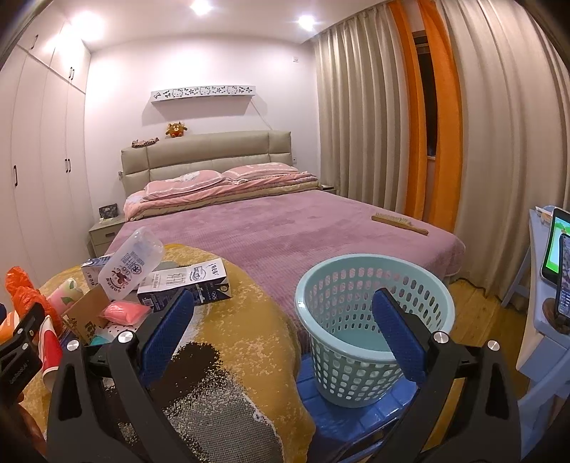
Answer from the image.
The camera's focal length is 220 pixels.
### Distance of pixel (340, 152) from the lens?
2.326m

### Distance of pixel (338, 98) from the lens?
2.135m

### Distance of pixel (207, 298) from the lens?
0.275m

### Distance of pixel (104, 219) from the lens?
1.756m

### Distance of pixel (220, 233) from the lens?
1.052m

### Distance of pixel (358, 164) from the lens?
2.150m

